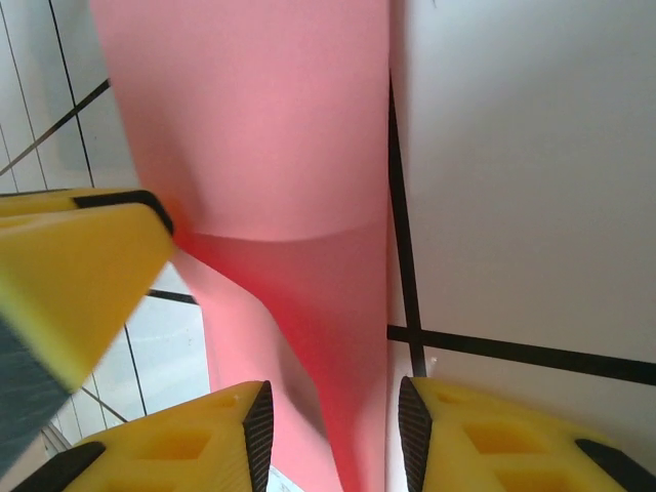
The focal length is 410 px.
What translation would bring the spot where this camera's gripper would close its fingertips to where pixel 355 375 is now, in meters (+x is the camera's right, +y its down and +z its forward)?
(0.005, 0.000, 0.018)

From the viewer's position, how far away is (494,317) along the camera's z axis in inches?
3.22

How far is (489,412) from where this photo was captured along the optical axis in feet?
0.234

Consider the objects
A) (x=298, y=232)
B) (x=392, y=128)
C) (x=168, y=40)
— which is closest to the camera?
(x=392, y=128)

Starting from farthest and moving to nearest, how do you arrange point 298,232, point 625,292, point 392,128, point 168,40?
point 168,40 → point 298,232 → point 392,128 → point 625,292

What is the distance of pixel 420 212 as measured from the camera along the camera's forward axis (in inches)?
3.48

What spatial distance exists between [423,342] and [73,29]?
0.223 meters

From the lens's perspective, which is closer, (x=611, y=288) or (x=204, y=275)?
(x=611, y=288)

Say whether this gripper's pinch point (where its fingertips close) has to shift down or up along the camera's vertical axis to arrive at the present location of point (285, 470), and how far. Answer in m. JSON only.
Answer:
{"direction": "down", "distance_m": 0.047}

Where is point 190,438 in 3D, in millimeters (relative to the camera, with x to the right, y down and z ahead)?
(-24, 33, 70)

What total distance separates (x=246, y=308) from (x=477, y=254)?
0.285 ft

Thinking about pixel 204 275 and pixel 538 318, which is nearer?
pixel 538 318

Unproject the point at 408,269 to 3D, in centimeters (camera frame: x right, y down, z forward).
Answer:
(1.9, 0.4, 9.4)

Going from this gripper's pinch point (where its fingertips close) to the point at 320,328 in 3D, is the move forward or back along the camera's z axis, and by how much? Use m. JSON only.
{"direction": "forward", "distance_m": 0.023}

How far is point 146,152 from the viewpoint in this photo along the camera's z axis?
0.169 metres

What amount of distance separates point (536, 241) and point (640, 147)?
2.1cm

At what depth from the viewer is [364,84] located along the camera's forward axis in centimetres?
9.0

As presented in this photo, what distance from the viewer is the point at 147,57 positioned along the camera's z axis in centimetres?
15.1

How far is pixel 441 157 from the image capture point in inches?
3.25

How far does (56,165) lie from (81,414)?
24.6 cm

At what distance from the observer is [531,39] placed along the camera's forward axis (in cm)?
6.7

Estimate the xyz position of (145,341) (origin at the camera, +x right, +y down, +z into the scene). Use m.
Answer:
(-0.100, 0.050, 0.221)

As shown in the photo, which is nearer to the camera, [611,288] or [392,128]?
[611,288]

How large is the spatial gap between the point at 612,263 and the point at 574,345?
1.7 cm

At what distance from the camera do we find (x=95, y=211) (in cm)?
8.9

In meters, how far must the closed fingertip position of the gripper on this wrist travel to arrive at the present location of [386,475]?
0.037
